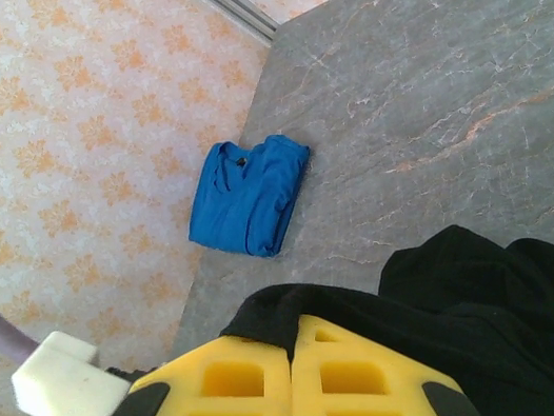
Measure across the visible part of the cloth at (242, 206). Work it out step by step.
Actual size ≈ 16.3 cm
Edge pixels: (229, 251), (261, 145)
Apparent size = √((261 - 229)² + (251 - 145)²) = 111 px
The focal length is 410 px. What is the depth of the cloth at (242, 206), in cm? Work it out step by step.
Distance from the camera = focal length × actual size / apparent size = 410 × 16.3 / 111 = 60.2 cm
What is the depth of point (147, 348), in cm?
69.9
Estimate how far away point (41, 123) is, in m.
0.604
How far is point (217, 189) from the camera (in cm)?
67.1
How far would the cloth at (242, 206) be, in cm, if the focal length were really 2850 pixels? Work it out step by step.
Distance from the camera = focal length × actual size / apparent size = 2850 × 16.3 / 111 = 418.5 cm
